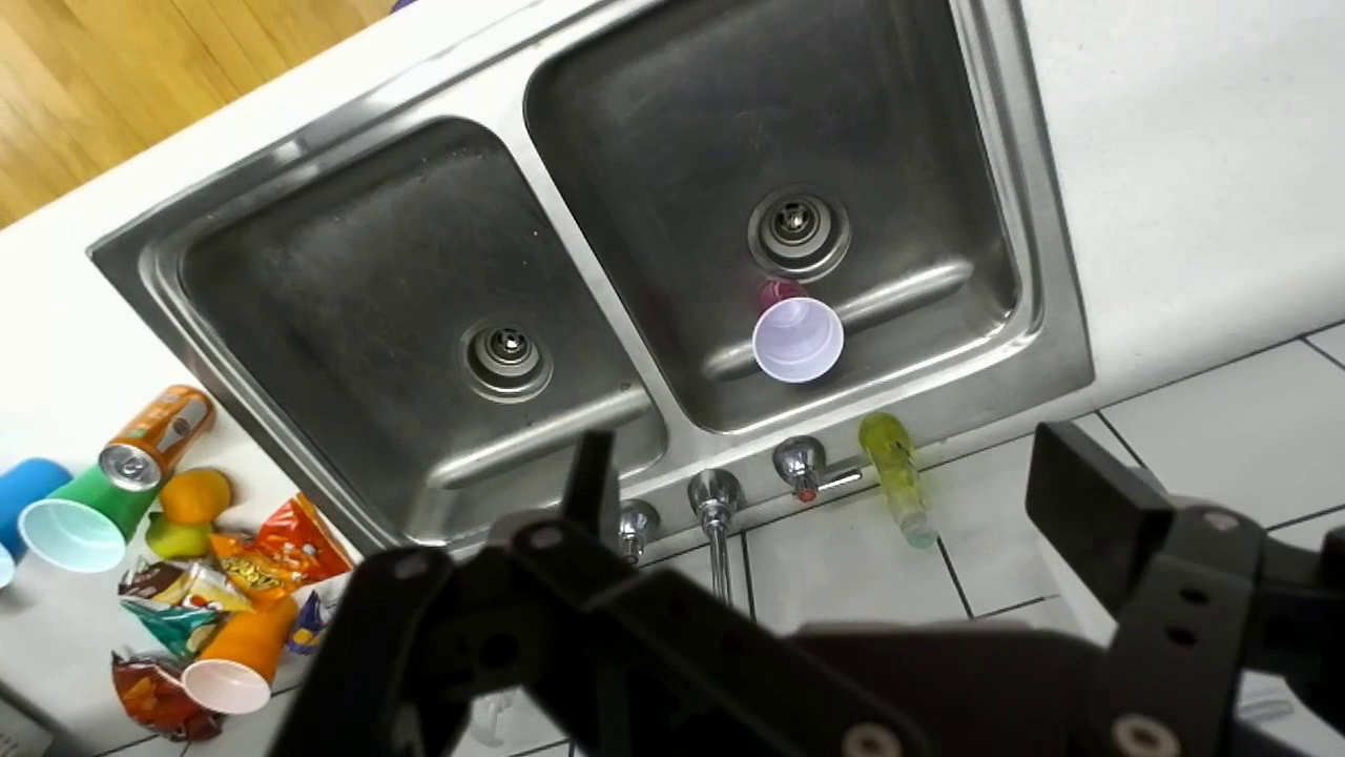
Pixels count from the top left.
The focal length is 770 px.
**Question:** The purple cup is where the double sink near (567, 222) has to end up. Which way does it move, left or right?
1: right
2: left
**Answer:** 1: right

**Question:** With an aperture of 20 cm, is the gripper wide enough for the purple cup?
1: Yes
2: No
**Answer:** 1: Yes

**Question:** The purple cup won't move. To reach it, does the double sink near (567, 222) go up or down in the image?
1: down
2: up
**Answer:** 1: down

